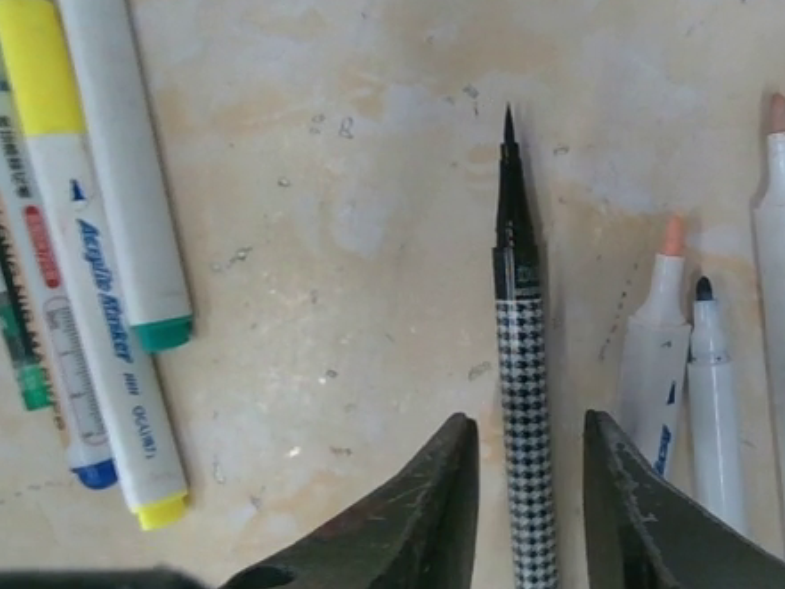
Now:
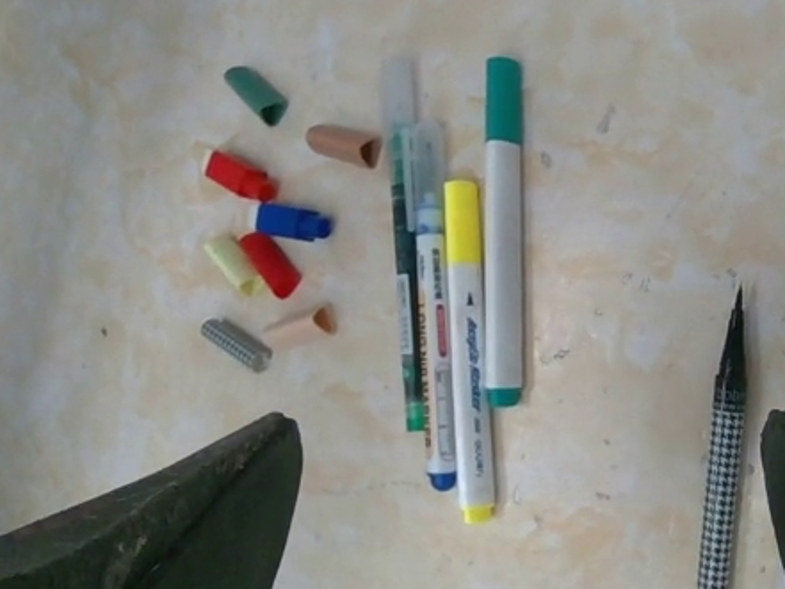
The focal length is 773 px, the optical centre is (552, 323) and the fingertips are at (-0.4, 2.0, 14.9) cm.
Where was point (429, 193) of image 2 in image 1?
out of view
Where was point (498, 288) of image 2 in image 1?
[116, 166]
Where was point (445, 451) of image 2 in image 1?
[90, 430]
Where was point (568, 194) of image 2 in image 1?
[204, 2]
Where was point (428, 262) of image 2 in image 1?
out of view
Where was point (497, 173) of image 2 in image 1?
out of view
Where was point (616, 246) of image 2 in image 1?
[293, 75]
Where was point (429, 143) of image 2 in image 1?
out of view
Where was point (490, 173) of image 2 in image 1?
out of view
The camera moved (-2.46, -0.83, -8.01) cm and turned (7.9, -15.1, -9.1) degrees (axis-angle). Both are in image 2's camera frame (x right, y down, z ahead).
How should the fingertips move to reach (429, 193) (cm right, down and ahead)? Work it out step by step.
In image 1: out of view, so can't triangulate
Depth by eye ≈ 28.4 cm
Right of the camera = (x − centre x) × depth ÷ focal length = (429 − 552) × 28.4 ÷ 773 = -4.5 cm
Down from the camera = (y − centre y) × depth ÷ focal length = (193 − 323) × 28.4 ÷ 773 = -4.8 cm
Offset = (right, down, depth) − fingertips = (-4.5, -4.8, 28.4) − (-0.4, 2.0, 14.9) = (-4.1, -6.8, 13.5) cm
Between the fingers? no
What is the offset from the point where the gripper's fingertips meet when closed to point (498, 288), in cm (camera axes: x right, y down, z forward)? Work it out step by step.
In image 1: (116, 166)
Lens distortion: small
Corrected for the turn = (116, 166) rotated by (-7.9, 15.1, 9.1) degrees = (378, 241)
Shift in x = 378 − 498 = -120 px
Pixels from centre = 378 − 552 = -174 px
Depth = (focal length × move right − pixels from centre × move ahead) ÷ shift = (773 × (-2.46) − (-174) × (-8.01)) ÷ (-120) = (-1901.58 − 1393.74) ÷ (-120) = -3295.32 ÷ (-120) = 27.5 cm
Right of the camera = (x − centre x) × depth ÷ focal length = (498 − 552) × 27.5 ÷ 773 = -1.9 cm
Down from the camera = (y − centre y) × depth ÷ focal length = (288 − 323) × 27.5 ÷ 773 = -1.2 cm
Offset = (right, down, depth) − fingertips = (-1.9, -1.2, 27.5) − (-0.4, 2.0, 14.9) = (-1.5, -3.2, 12.6) cm
Between the fingers? no
